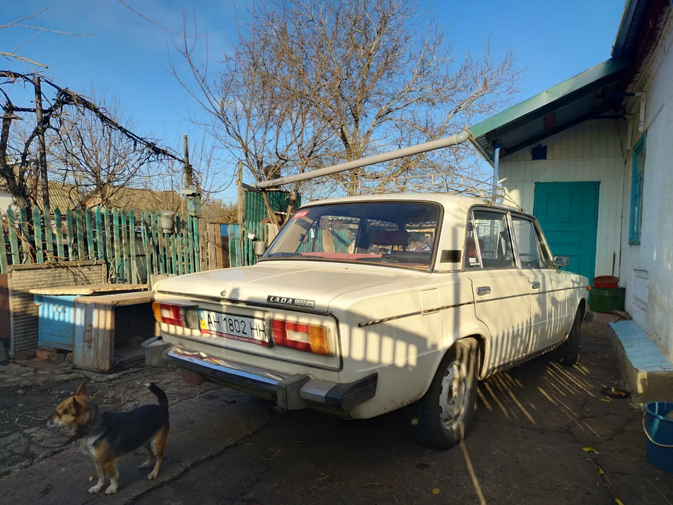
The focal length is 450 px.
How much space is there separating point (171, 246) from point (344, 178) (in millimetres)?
7370

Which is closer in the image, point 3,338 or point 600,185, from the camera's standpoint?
point 3,338

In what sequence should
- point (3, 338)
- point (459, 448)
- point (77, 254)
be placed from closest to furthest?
1. point (459, 448)
2. point (3, 338)
3. point (77, 254)

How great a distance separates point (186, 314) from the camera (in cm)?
308

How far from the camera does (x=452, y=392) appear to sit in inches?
122

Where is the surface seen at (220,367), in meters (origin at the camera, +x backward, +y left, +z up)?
(-2.72, 0.71, -0.70)

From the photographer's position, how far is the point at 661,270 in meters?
4.55

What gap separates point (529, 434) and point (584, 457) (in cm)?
43

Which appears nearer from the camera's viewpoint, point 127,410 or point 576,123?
point 127,410

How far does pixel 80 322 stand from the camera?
16.3ft

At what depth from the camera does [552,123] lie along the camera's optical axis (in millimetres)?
8098

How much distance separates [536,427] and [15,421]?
4234 mm

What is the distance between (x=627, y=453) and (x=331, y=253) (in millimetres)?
2547

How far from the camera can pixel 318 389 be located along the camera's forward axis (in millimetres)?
2338

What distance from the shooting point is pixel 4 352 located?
5292 millimetres

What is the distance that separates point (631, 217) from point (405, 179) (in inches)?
190

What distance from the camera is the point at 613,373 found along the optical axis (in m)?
5.05

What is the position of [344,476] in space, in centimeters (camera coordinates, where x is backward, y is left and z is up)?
(-282, -5, -142)

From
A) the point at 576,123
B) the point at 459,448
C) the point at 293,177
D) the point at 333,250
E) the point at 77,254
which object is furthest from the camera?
the point at 293,177

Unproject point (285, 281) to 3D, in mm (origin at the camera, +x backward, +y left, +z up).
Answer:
(-2834, 320, -182)

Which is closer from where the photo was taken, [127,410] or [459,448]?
[459,448]

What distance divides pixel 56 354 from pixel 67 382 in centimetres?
77

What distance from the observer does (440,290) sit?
287cm
